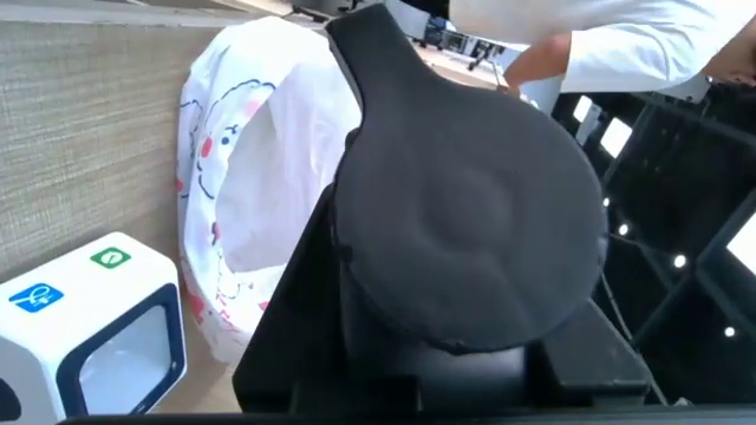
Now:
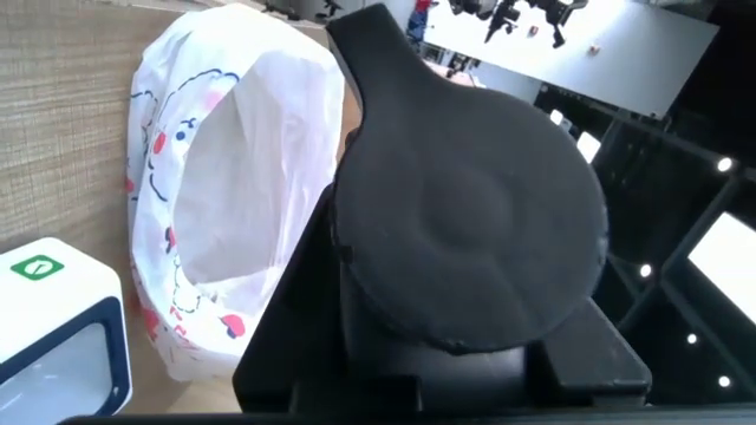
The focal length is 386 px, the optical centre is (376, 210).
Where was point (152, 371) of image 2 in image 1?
[197, 352]
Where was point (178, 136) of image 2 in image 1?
[223, 141]
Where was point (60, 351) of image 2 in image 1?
[132, 328]
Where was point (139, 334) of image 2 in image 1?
[189, 318]
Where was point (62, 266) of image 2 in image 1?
[129, 256]
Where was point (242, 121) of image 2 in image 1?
[275, 121]
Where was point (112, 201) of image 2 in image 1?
[165, 198]
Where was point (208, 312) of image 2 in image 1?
[247, 298]
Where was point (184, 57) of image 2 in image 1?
[225, 68]
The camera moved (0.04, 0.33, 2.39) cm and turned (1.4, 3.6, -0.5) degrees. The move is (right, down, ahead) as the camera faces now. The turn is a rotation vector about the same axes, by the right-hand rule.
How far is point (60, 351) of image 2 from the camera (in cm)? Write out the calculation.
Same point in image 1: (132, 328)
Lens distortion: small
With the camera's turn undone = (132, 328) rotated by (-1.4, -3.6, 0.5) degrees = (93, 341)
Parallax in x = 93 - 60 = 33 px
Pixels from centre = 93 - 376 = -283 px
Depth = (focal length × move right - pixels from centre × move ahead) / parallax = (386 × 0.04 - (-283) × 2.39) / 33 = (15.44 - (-676.37)) / 33 = 691.81 / 33 = 21.0 cm
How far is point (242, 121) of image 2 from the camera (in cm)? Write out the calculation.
Same point in image 1: (275, 121)
Lens distortion: small
With the camera's turn undone = (275, 121) rotated by (-1.4, -3.6, 0.5) degrees = (250, 128)
Parallax in x = 250 - 242 = 8 px, too small to triangulate
Depth ≈ 39.8 cm
